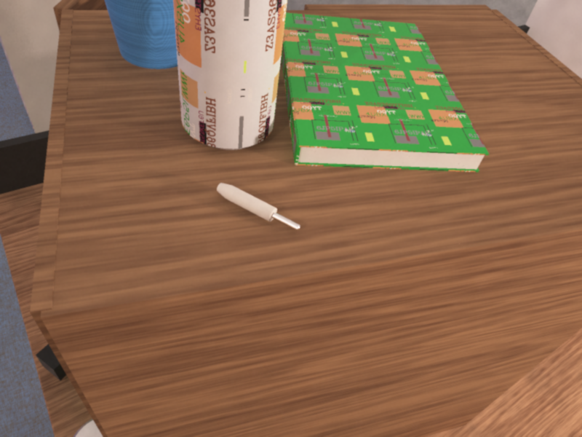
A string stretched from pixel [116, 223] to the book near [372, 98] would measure 0.203 m.
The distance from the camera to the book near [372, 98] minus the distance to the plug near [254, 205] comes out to 0.076 m.
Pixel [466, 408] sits 0.607 m from the camera.
